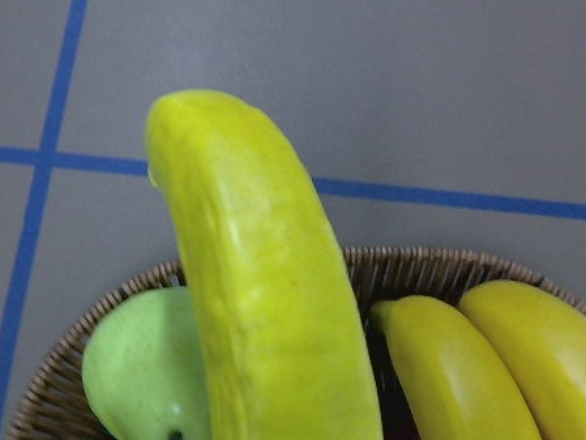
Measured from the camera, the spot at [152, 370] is 0.226 m away.
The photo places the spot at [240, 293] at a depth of 0.117 m.
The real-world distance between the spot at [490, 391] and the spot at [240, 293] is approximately 0.143 m.
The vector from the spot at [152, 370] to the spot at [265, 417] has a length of 0.124 m.
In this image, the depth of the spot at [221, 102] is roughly 0.145 m.
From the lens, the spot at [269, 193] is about 0.125 m away.
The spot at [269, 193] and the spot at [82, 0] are 0.326 m apart.
